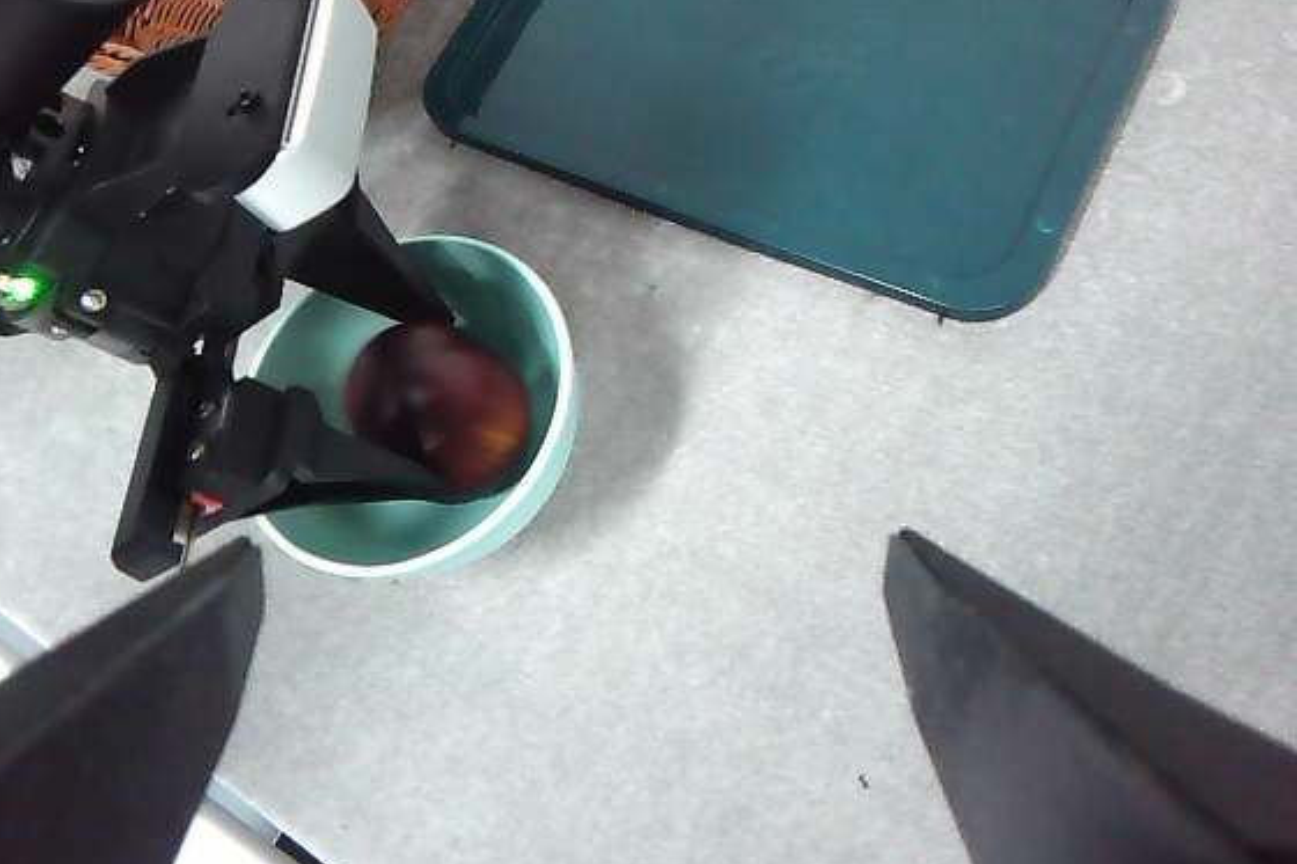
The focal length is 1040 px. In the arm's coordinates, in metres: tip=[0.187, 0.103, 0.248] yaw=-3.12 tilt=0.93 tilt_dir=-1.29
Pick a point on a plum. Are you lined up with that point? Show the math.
Plum: at (438, 406)
Where the gripper would land, going straight down: (815, 775)
Gap right in the picture ≈ -0.098 m
Gap up in the picture ≈ 0.102 m
Picture right, in the arm's axes = (cos(yaw), sin(yaw)) = (cos(-3.12), sin(-3.12)) = (-1.000, -0.022)
Picture up, in the arm's axes = (-sin(yaw), cos(yaw)) = (0.022, -1.000)
Move = gap right × picture right + gap up × picture up = -0.098 × (-1.000, -0.022) + 0.102 × (0.022, -1.000) = (0.100, -0.100) m
New position = tip + move = (0.187, 0.103) + (0.100, -0.100) = (0.287, 0.003) m
Distance to move = √(0.100² + (-0.100)²) = 0.141 m
Lined up (within 0.02 m)? 0.141 ≥ 0.02, so no
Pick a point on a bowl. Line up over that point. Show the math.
Bowl: at (550, 346)
Where the gripper would land, going straight down: (815, 775)
Gap right in the picture ≈ -0.065 m
Gap up in the picture ≈ 0.124 m
Picture right, in the arm's axes = (cos(yaw), sin(yaw)) = (cos(-3.12), sin(-3.12)) = (-1.000, -0.022)
Picture up, in the arm's axes = (-sin(yaw), cos(yaw)) = (0.022, -1.000)
Move = gap right × picture right + gap up × picture up = -0.065 × (-1.000, -0.022) + 0.124 × (0.022, -1.000) = (0.068, -0.123) m
New position = tip + move = (0.187, 0.103) + (0.068, -0.123) = (0.255, -0.020) m
Distance to move = √(0.068² + (-0.123)²) = 0.141 m
Lined up already (within 0.02 m)? 0.141 ≥ 0.02, so no
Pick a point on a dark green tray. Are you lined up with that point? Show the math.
Dark green tray: at (809, 68)
Where the gripper would land, going straight down: (815, 775)
Gap right in the picture ≈ 0.027 m
Gap up in the picture ≈ 0.254 m
Picture right, in the arm's axes = (cos(yaw), sin(yaw)) = (cos(-3.12), sin(-3.12)) = (-1.000, -0.022)
Picture up, in the arm's axes = (-sin(yaw), cos(yaw)) = (0.022, -1.000)
Move = gap right × picture right + gap up × picture up = 0.027 × (-1.000, -0.022) + 0.254 × (0.022, -1.000) = (-0.021, -0.255) m
New position = tip + move = (0.187, 0.103) + (-0.021, -0.255) = (0.166, -0.152) m
Distance to move = √((-0.021)² + (-0.255)²) = 0.256 m
Lined up (within 0.02 m)? 0.256 ≥ 0.02, so no
